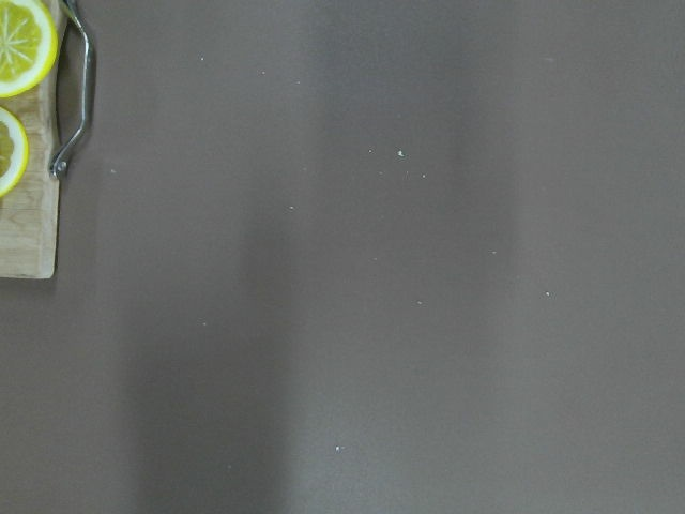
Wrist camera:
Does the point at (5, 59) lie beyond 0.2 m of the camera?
Yes
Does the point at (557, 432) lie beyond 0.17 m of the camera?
Yes
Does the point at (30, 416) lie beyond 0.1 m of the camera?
Yes
